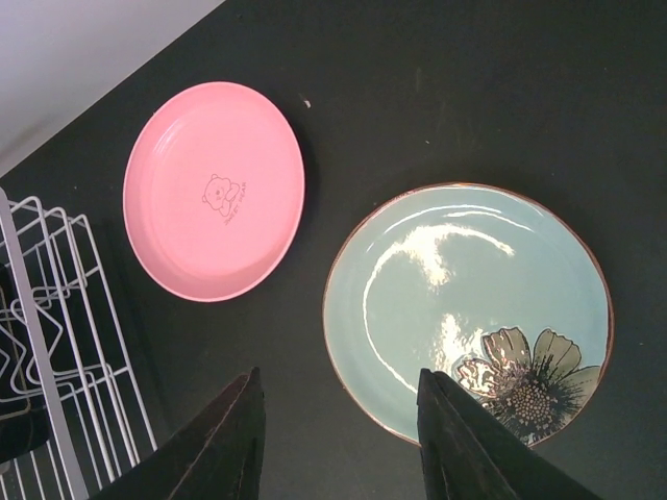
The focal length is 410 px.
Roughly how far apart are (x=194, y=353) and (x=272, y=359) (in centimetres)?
8.8

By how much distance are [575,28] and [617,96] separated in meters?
0.058

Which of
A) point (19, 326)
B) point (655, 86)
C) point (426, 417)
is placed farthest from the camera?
point (19, 326)

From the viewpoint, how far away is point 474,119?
1.025 ft

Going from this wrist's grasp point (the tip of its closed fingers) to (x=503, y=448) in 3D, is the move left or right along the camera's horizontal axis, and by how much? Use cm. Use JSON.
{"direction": "right", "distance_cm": 2.2}

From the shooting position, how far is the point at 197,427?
0.066 meters

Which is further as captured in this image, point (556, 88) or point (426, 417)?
point (556, 88)

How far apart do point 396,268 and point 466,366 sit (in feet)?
0.294

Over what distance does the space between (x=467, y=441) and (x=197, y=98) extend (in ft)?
1.288

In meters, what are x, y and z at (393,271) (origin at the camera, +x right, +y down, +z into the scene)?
(0.051, 0.016, 0.324)

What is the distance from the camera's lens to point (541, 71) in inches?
11.66

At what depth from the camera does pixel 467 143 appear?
314 mm

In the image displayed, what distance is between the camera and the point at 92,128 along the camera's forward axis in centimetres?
46.2

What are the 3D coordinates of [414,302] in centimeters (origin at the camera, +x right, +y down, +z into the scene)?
(6.6, 4.0, 31.8)

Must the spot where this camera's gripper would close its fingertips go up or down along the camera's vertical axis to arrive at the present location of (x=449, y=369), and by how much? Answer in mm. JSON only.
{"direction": "down", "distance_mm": 56}

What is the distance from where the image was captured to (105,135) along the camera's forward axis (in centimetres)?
45.4

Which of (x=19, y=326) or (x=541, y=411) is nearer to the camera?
(x=541, y=411)

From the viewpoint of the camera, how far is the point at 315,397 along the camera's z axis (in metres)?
0.355

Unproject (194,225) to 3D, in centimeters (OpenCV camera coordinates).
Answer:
(-13.3, -2.5, 40.1)

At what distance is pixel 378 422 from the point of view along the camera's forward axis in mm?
311

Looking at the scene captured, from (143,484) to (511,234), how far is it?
0.943 ft

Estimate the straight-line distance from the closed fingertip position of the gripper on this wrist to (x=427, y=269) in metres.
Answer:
0.232

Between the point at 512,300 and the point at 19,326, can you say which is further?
the point at 19,326

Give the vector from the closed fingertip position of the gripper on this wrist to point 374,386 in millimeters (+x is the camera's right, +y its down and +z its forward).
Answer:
(33, 74, 226)

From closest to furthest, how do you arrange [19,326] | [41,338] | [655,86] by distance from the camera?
[655,86] < [41,338] < [19,326]

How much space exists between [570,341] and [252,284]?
0.243 meters

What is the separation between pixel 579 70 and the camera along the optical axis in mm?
287
